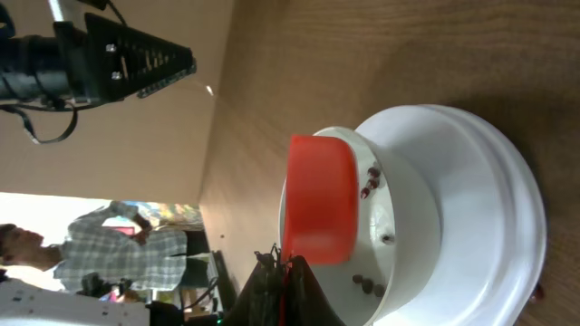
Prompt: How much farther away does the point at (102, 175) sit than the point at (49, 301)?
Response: 47.6 cm

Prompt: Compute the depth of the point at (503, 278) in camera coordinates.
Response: 14.0 cm

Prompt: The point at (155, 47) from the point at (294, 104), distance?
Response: 20.8 cm

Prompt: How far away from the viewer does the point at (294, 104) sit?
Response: 41.6 cm

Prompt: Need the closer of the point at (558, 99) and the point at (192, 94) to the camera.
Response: the point at (558, 99)

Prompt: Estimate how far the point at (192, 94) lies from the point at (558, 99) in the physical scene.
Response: 86.3 cm

